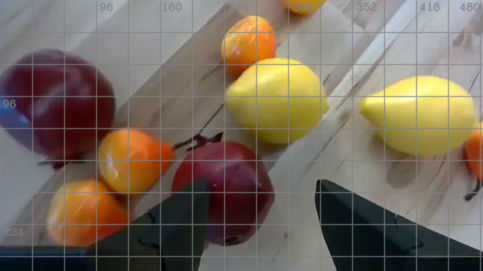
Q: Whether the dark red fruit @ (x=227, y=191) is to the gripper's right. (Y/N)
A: N
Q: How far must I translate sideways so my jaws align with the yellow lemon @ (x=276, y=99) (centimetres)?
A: 0.8 cm to the right
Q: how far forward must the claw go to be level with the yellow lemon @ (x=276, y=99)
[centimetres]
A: Roughly 3.1 cm
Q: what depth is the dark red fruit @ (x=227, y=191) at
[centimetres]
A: Roughly 11.0 cm
